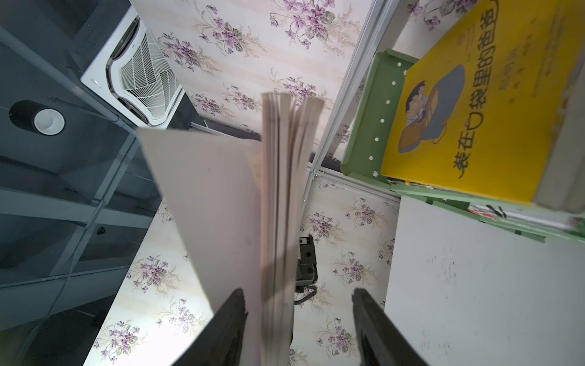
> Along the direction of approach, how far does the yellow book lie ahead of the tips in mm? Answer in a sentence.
Along the tool axis, the yellow book sits beyond the tool tip by 86 millimetres.
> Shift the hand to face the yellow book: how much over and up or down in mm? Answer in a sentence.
Aligning the claw with the yellow book in the end effector's frame takes 128 millimetres to the right and 62 millimetres up.
